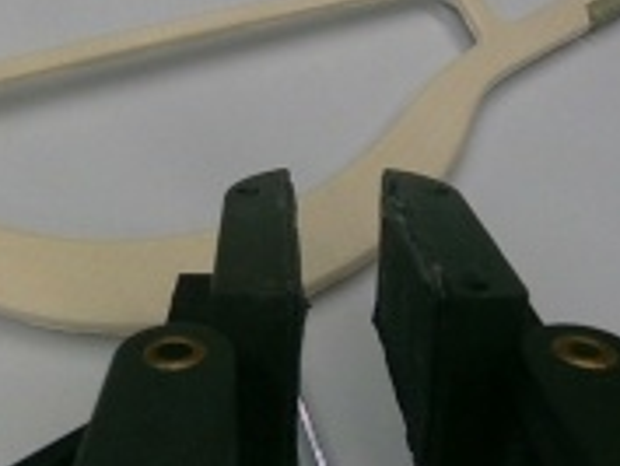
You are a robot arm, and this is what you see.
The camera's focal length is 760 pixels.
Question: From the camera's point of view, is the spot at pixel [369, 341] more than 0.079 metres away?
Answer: yes

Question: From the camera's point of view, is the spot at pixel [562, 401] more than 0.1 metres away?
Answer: no

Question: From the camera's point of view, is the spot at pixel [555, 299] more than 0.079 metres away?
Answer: yes

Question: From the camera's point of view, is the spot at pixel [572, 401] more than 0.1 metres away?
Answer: no

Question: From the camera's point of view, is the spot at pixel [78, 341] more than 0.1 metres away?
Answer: yes

